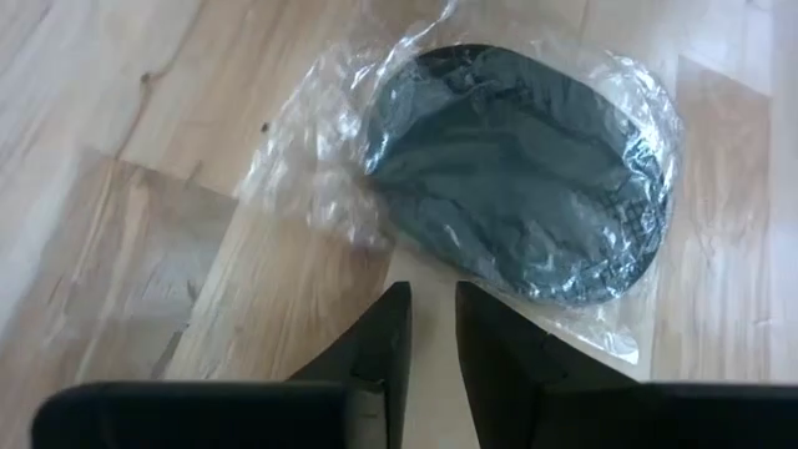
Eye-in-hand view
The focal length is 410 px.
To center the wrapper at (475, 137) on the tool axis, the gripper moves 0.5 in to the right and 1.5 in up.
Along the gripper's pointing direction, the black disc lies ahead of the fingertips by 1.0 in.
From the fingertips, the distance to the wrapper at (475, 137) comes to 2.0 in.
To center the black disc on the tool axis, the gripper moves 0.9 in to the right and 1.2 in up.
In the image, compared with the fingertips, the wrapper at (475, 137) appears higher.
